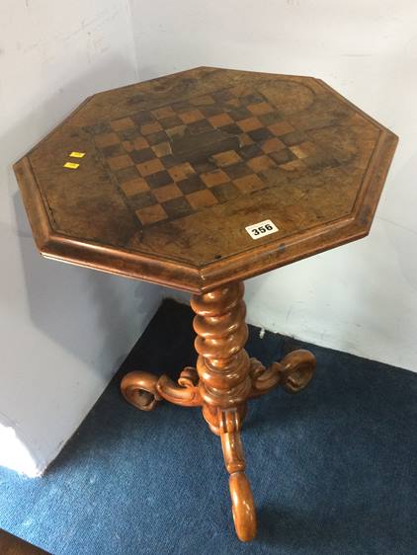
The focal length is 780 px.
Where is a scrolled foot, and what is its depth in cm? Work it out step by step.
Pixel: (161, 389)
Endpoints: (121, 389), (198, 388)
Size in the image = sqrt((198 - 121)^2 + (389 - 388)^2) = 77 px
Actual size: about 16.2 cm
Depth = focal length * actual size / size in the image = 780 * 16.2 / 77 = 164.1 cm
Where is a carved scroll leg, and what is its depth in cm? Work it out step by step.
Pixel: (237, 475)
Endpoints: (226, 410), (248, 540)
Size in the image = sqrt((248 - 226)^2 + (540 - 410)^2) = 132 px
Actual size: about 25.1 cm
Depth = focal length * actual size / size in the image = 780 * 25.1 / 132 = 148.3 cm
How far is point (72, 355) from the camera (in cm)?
161.9
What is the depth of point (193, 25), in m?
1.494
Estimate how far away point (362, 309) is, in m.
1.735
